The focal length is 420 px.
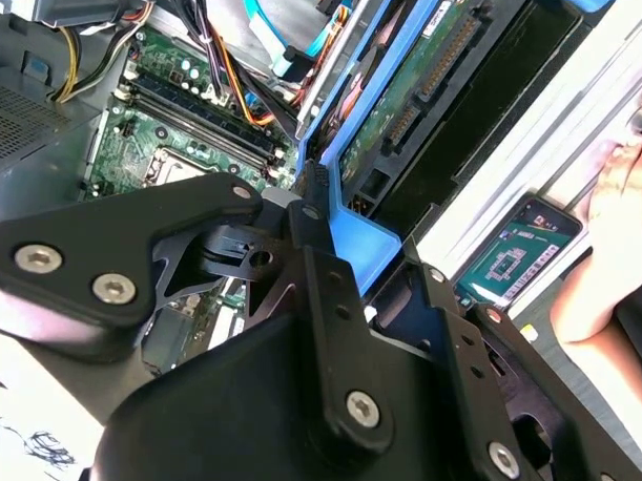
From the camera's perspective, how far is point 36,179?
0.325m

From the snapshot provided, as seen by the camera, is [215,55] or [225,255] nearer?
[225,255]

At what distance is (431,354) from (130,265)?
0.065 meters

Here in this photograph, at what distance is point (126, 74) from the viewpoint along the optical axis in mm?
348

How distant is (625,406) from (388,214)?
64.0 centimetres

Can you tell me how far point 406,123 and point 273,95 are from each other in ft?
0.735

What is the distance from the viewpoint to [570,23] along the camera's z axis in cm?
10.4

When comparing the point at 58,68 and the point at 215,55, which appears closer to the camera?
the point at 215,55

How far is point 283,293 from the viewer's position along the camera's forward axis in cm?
9.5

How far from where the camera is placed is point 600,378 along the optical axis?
59.6 cm

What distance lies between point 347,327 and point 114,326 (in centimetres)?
4.0

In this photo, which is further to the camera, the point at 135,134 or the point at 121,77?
the point at 135,134

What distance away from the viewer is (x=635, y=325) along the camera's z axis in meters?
0.549

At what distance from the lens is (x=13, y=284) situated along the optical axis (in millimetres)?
59

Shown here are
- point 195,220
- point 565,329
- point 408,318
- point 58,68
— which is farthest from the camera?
point 565,329

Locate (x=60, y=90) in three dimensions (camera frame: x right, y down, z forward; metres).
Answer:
(-0.229, -0.132, 0.360)

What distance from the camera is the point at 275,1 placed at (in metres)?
0.348

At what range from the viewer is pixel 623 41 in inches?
14.31

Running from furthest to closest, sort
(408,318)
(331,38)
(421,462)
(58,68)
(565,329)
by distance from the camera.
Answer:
1. (565,329)
2. (58,68)
3. (331,38)
4. (408,318)
5. (421,462)

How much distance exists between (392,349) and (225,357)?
0.122 feet

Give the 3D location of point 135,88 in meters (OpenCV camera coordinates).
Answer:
(-0.162, -0.132, 0.357)

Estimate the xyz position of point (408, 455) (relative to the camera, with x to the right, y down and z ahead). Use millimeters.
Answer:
(14, 35, 68)

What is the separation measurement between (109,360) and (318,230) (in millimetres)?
58
